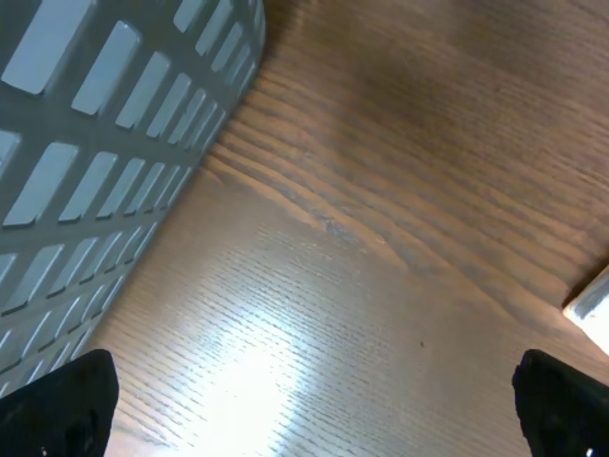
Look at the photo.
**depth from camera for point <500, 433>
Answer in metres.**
about 0.265 metres

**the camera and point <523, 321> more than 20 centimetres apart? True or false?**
true

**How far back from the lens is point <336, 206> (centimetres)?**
about 27.3 centimetres

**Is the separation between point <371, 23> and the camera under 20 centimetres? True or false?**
false

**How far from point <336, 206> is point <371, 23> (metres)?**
about 0.122 metres

